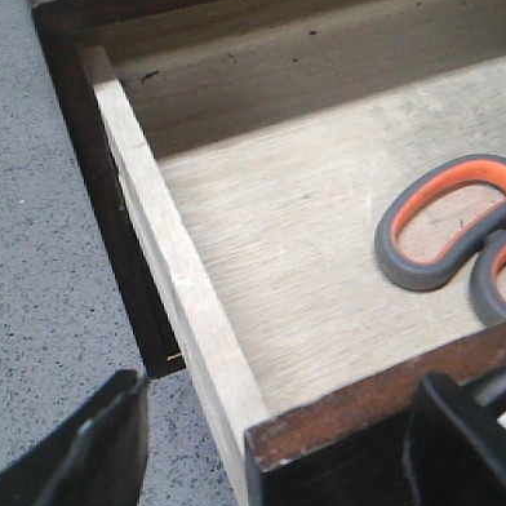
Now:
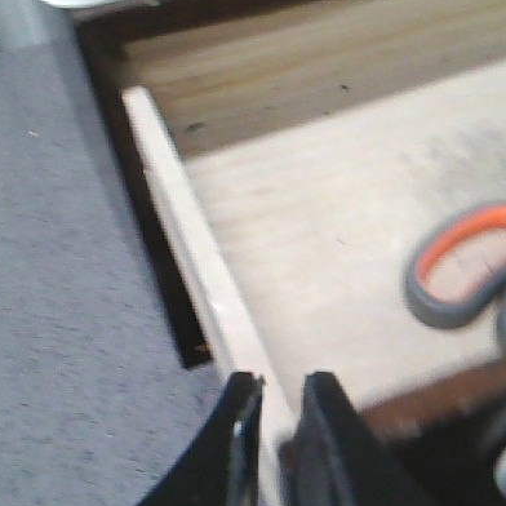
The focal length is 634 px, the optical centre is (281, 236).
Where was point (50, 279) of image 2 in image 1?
[3, 277]
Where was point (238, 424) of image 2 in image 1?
on the gripper
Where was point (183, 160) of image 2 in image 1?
[161, 164]
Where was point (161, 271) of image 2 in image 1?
[132, 288]
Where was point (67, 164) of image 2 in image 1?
[25, 141]
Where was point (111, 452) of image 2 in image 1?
hidden
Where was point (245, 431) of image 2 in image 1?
on the gripper
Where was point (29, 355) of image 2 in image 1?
out of view
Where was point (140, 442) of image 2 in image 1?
hidden
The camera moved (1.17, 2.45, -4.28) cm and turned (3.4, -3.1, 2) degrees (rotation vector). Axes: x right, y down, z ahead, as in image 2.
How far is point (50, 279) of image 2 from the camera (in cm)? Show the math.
Match in image 1: (3, 277)
Lens distortion: small
Without the rotation = (3, 277) rotated by (-3.4, 3.1, -2) degrees = (44, 323)
Parallax in y = 323 − 279 = 44 px
Pixels from centre = 323 − 236 = 87 px
Depth = (focal length × move down − pixels from centre × move ahead) / parallax = (634 × 2.45 − 87 × (-4.28)) / 44 = (1553.3 − (-372.36)) / 44 = 1925.66 / 44 = 43.8 cm
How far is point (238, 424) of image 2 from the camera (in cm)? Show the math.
Match in image 1: it moves with the camera, so can't triangulate
Estimated depth ≈ 9.0 cm
